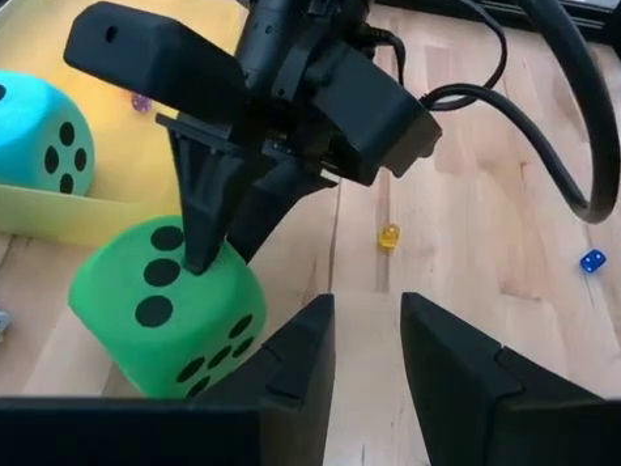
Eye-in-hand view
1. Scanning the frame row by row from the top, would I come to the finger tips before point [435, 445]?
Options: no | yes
yes
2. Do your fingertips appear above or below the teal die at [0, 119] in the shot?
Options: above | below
below
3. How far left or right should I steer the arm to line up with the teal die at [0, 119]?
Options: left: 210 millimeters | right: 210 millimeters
left: 210 millimeters
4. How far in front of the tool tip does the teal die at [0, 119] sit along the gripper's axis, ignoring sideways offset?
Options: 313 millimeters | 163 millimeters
163 millimeters
